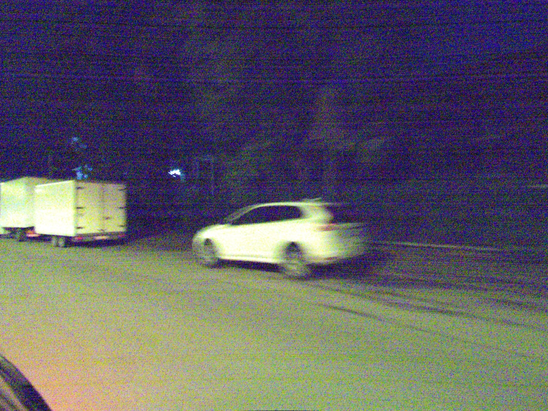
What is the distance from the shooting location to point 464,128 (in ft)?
49.7

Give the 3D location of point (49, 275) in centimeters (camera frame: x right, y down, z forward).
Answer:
(-541, 164, 839)

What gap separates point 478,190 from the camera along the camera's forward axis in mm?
8790

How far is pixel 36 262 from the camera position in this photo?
35.3 ft

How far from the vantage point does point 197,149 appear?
22.2 m

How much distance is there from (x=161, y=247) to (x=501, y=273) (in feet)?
37.9

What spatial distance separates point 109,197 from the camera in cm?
1501

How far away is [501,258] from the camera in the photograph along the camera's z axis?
8329mm

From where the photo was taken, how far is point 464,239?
926 centimetres

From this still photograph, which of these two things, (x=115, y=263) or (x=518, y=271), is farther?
(x=115, y=263)

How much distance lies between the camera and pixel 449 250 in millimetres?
9539

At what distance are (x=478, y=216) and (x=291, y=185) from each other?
6.41m

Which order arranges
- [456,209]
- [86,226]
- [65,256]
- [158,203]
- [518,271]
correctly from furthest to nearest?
[158,203] → [86,226] → [65,256] → [456,209] → [518,271]

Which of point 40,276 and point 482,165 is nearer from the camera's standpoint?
point 40,276

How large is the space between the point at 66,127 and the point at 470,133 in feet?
78.7

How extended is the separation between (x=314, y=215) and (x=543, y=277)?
4456 millimetres

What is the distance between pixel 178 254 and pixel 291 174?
17.3 ft

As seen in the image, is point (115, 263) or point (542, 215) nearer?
point (542, 215)

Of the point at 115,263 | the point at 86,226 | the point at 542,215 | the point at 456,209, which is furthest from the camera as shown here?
the point at 86,226

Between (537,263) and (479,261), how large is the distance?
1.14 m

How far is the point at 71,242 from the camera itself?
603 inches

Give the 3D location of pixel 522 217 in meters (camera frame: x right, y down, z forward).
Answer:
(6.17, 0.29, 8.31)

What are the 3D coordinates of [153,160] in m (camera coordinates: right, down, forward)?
(-6.67, -2.43, 19.16)
